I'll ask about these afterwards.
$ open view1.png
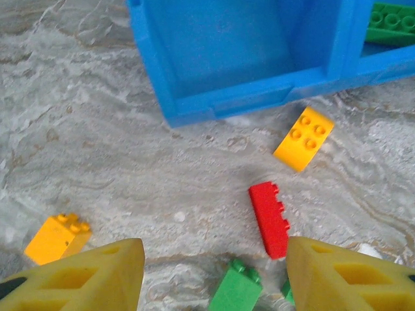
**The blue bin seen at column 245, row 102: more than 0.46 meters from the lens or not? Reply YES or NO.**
NO

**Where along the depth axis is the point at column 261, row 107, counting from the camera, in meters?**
About 0.240 meters

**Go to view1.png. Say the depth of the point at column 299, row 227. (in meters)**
About 0.243 meters

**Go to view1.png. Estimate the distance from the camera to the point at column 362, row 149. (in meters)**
About 0.253 meters

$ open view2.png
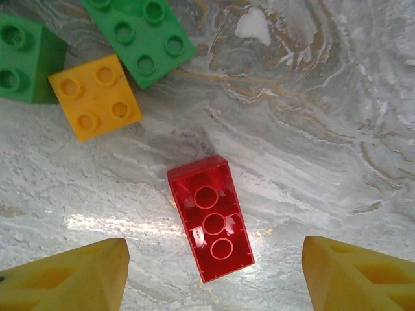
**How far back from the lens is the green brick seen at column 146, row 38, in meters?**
About 0.114 meters

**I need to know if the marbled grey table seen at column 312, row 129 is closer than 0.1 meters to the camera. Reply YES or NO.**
NO

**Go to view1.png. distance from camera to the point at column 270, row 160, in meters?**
About 0.258 meters

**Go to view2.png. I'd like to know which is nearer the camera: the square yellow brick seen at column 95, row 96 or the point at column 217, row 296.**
The square yellow brick seen at column 95, row 96

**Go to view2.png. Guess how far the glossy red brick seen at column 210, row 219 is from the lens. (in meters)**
About 0.140 meters

